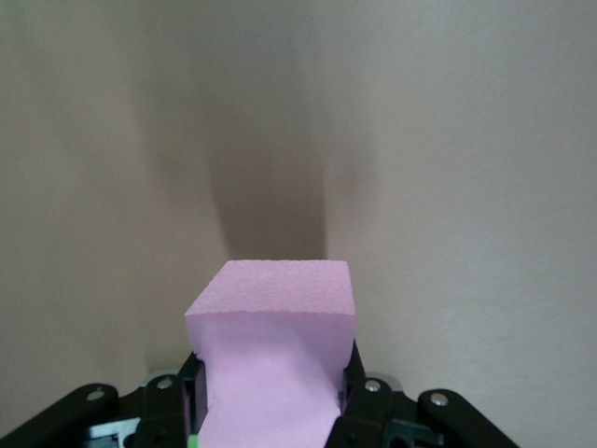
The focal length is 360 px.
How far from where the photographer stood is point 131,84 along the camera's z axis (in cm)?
23.7

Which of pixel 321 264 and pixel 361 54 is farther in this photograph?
pixel 361 54

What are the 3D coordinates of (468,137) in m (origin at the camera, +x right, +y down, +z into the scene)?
(0.095, -0.051, 0.204)

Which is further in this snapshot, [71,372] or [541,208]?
[71,372]

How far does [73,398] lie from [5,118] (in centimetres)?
25.2

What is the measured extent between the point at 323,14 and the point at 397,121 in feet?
0.24

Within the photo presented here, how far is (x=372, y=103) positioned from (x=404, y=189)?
5.4 centimetres

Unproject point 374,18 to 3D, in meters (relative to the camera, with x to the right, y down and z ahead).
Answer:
(0.041, -0.118, 0.201)

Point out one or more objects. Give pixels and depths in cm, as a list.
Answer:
- pink block [272,351]: 12.6 cm

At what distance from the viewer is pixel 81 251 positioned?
10.73 inches

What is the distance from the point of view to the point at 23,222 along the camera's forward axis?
0.28 metres

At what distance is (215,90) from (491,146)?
16.8cm

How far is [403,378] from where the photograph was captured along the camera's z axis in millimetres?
242

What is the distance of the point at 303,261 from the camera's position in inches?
6.87

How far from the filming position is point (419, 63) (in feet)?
0.66

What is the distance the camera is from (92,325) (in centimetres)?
28.5

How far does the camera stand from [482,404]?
23.5 cm
